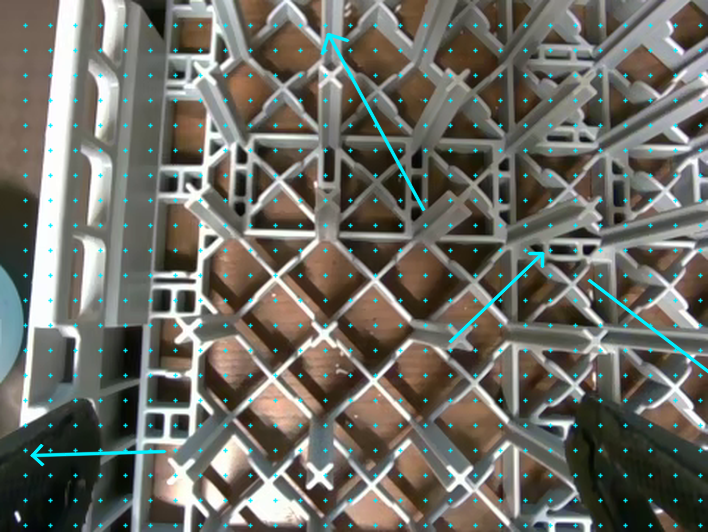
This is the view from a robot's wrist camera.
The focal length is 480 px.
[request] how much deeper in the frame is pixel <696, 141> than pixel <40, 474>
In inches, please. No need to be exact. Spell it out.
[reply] Eight inches
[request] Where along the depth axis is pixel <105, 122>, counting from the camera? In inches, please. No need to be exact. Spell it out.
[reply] Nine inches
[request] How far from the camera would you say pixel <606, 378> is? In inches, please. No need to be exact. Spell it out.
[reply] Eleven inches
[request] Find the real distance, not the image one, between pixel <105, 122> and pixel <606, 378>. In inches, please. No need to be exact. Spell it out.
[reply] Twelve inches
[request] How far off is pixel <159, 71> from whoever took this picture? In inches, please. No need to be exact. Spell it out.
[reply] Ten inches
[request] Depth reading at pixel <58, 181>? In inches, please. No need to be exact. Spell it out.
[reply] Seven inches
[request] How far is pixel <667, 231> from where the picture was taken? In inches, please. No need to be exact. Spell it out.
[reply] Nine inches
